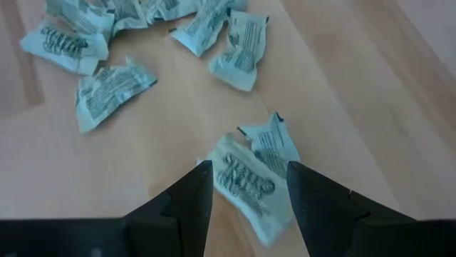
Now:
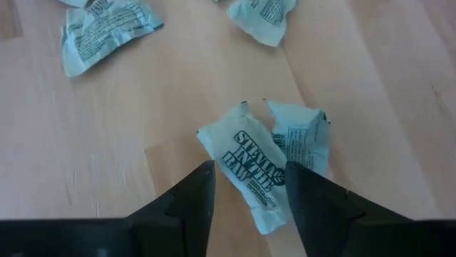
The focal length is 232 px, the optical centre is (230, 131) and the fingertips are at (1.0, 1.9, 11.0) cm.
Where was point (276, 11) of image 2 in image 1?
[248, 61]
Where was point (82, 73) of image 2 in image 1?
[93, 129]
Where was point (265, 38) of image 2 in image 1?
[240, 84]
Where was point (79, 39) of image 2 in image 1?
[89, 101]
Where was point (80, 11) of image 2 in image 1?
[90, 78]
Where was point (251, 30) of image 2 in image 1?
[228, 80]
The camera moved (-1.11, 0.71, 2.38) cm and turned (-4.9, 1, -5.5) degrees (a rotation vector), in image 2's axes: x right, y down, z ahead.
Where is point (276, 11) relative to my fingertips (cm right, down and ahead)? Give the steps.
Same point in image 1: (248, 61)
Lens distortion: small
Without the rotation = (248, 61) rotated by (4.9, -1, 5.5) degrees = (252, 41)
Shift in y = 41 - 11 = 30 px
Pixels from centre = 41 - 131 = -90 px
Depth = (focal length * move down - pixels from centre * move ahead) / shift = (232 * 0.71 - (-90) * 2.38) / 30 = (164.72 - (-214.2)) / 30 = 378.92 / 30 = 12.6 cm
Right of the camera = (x - centre x) * depth / focal length = (276 - 230) * 12.6 / 232 = 2.5 cm
Down from the camera = (y - centre y) * depth / focal length = (11 - 131) * 12.6 / 232 = -6.5 cm
Offset = (right, down, depth) - fingertips = (2.5, -6.5, 12.6) - (1.0, 1.9, 11.0) = (1.5, -8.4, 1.6) cm
Between the fingers? no
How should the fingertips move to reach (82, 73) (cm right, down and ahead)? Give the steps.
Same point in image 1: (93, 129)
Lens distortion: small
Without the rotation = (93, 129) rotated by (4.9, -1, 5.5) degrees = (88, 95)
Shift in y = 95 - 73 = 22 px
Pixels from centre = 95 - 131 = -36 px
Depth = (focal length * move down - pixels from centre * move ahead) / shift = (232 * 0.71 - (-36) * 2.38) / 22 = (164.72 - (-85.68)) / 22 = 250.4 / 22 = 11.4 cm
Right of the camera = (x - centre x) * depth / focal length = (82 - 230) * 11.4 / 232 = -7.3 cm
Down from the camera = (y - centre y) * depth / focal length = (73 - 131) * 11.4 / 232 = -2.9 cm
Offset = (right, down, depth) - fingertips = (-7.3, -2.9, 11.4) - (1.0, 1.9, 11.0) = (-8.3, -4.8, 0.4) cm
Between the fingers? no
